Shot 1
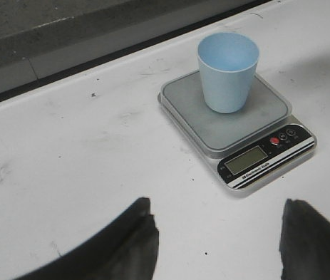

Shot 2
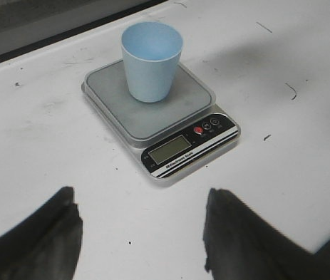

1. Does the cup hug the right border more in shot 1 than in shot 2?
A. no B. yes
B
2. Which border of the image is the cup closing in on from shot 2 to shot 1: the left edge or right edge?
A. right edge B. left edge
A
